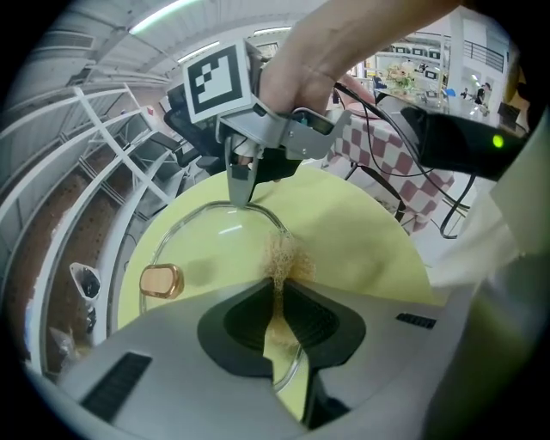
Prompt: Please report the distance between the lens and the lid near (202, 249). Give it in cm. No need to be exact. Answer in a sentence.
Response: The estimated depth of the lid near (202, 249) from the camera is 20 centimeters.

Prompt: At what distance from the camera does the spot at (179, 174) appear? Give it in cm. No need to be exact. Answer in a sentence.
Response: The camera is separated from the spot at (179, 174) by 203 centimeters.

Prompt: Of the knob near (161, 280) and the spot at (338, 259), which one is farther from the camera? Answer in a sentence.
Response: Of the spot at (338, 259) and the knob near (161, 280), the one sitting further away is the spot at (338, 259).

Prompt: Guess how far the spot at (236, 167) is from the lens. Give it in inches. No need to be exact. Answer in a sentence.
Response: The spot at (236, 167) lies at roughly 5 inches from the camera.

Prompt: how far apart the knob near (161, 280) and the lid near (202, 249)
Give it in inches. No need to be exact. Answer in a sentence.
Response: The 3D distance between the knob near (161, 280) and the lid near (202, 249) comes to 4 inches.

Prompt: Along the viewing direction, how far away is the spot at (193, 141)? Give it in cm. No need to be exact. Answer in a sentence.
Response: The spot at (193, 141) appears at a camera distance of 80 centimeters.

